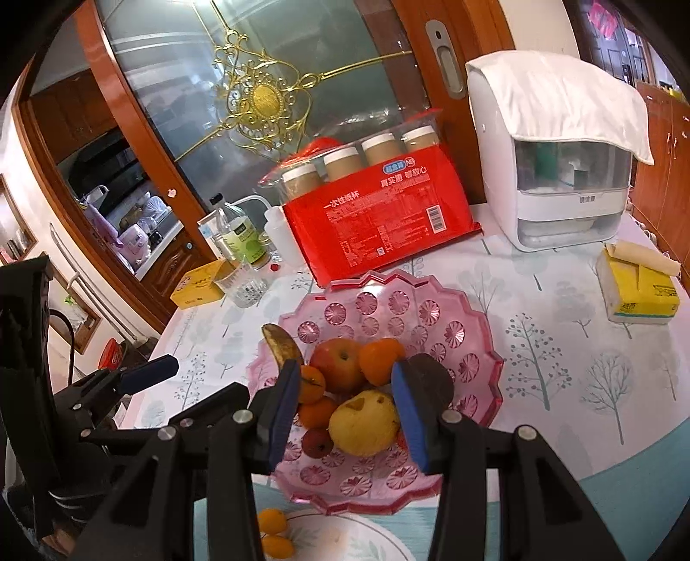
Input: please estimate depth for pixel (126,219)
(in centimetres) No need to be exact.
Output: 127 centimetres
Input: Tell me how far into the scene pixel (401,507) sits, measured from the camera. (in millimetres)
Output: 148 millimetres
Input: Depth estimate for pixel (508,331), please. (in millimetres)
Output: 280 millimetres
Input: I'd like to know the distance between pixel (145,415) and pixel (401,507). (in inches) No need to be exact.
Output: 21 inches
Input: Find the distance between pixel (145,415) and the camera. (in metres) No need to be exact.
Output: 0.40 metres
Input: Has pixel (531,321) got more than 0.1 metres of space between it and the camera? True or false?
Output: true
